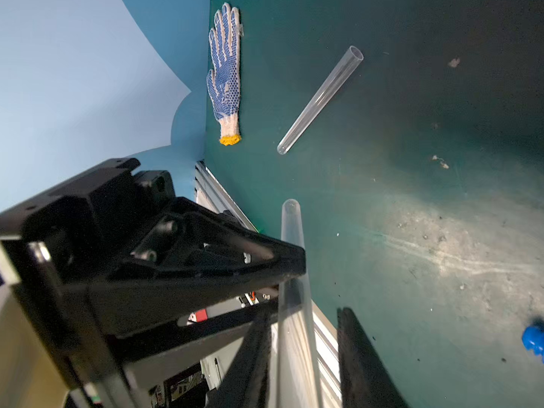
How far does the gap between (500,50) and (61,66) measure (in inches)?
24.97

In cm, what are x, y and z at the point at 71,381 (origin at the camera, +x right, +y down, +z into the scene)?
(-8.1, 6.7, 12.0)

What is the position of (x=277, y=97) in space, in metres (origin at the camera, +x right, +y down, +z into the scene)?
(0.008, -0.130, 0.321)

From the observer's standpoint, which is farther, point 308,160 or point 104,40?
point 104,40

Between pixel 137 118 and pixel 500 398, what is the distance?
66.3cm

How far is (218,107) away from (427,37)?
39.2cm

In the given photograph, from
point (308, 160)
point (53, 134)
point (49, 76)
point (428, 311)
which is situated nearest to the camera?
point (428, 311)

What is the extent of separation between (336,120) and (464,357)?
200 millimetres

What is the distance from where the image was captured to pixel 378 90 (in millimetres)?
196

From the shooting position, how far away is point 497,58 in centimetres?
12.7

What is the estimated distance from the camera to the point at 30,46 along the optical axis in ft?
1.49

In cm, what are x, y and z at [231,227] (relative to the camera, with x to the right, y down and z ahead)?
(-2.0, 1.0, 13.5)

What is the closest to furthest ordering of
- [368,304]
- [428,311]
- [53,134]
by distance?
[428,311] < [368,304] < [53,134]

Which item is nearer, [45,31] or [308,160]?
[308,160]

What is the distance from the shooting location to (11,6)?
0.42 meters

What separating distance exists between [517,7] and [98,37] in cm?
60.3

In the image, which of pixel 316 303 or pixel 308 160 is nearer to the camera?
pixel 308 160

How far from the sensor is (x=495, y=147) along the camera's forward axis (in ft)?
0.44

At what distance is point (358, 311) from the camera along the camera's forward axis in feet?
0.81

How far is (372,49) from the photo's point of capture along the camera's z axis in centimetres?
19.5

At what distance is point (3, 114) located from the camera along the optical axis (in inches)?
19.24

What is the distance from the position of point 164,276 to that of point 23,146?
1.997 ft

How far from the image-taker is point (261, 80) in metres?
0.35
